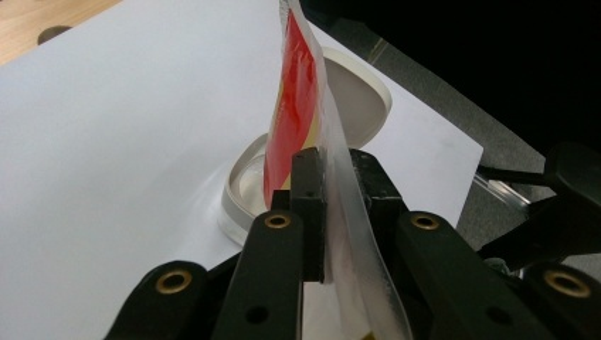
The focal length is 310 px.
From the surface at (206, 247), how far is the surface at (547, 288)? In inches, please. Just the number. 10.9
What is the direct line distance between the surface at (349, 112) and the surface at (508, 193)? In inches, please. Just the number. 51.9
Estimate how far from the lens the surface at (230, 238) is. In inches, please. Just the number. 11.9
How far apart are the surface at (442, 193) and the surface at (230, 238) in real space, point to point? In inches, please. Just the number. 10.6
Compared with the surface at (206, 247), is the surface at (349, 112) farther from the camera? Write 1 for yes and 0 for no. 0
